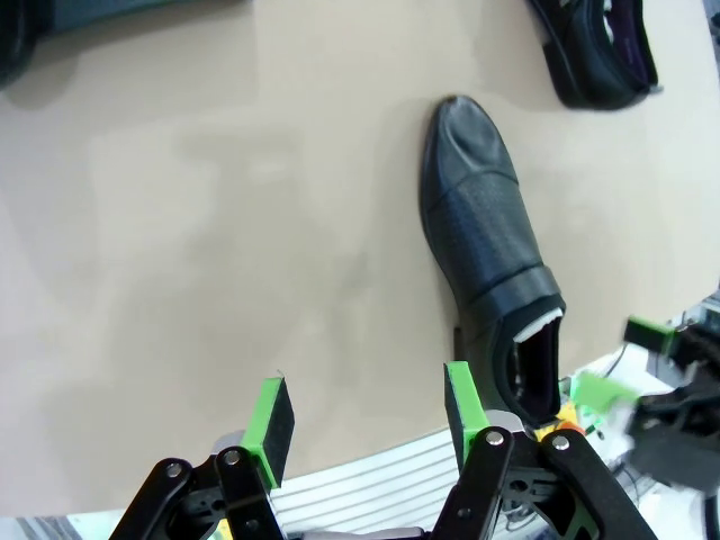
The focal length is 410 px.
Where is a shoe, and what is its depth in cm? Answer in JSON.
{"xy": [476, 224], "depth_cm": 28.2}
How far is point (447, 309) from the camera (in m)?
0.352
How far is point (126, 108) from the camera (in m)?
0.235
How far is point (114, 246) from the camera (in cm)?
25.5
